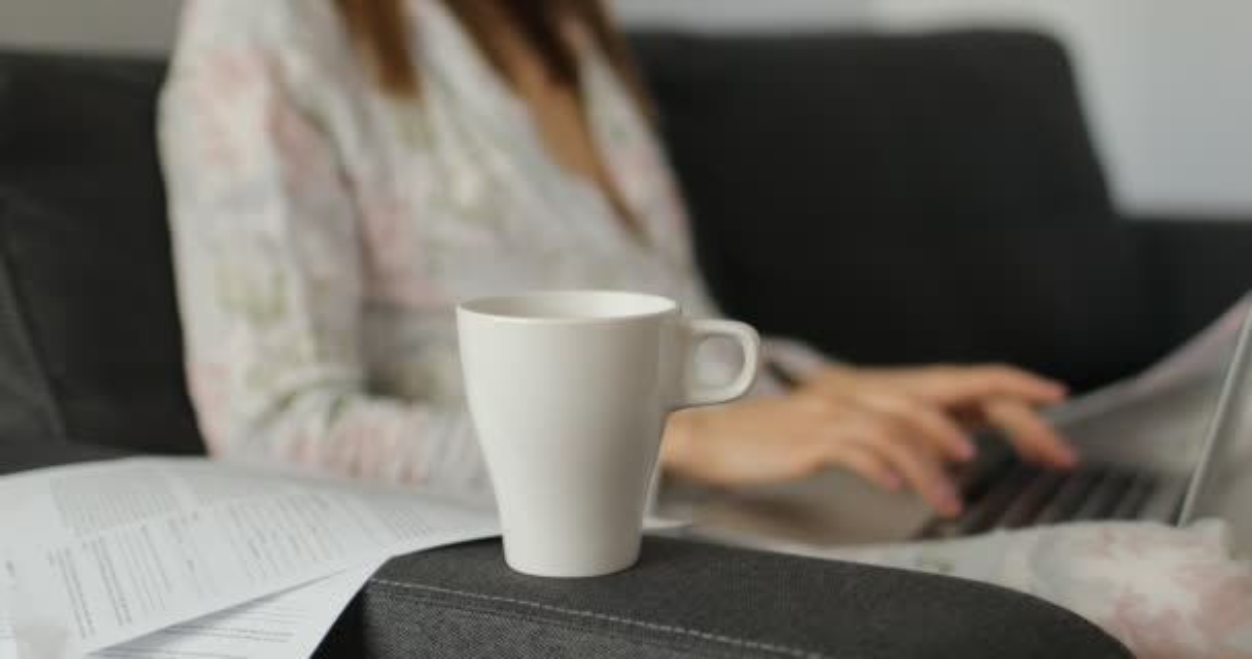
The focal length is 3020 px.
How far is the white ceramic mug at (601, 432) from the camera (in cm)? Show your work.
Edges: (460, 368), (759, 368)
True span ≈ 10.7 cm
Apparent span = 759 - 460 = 299 px
Distance from the camera = focal length · true span / apparent span = 3020 · 10.7 / 299 = 108.1 cm
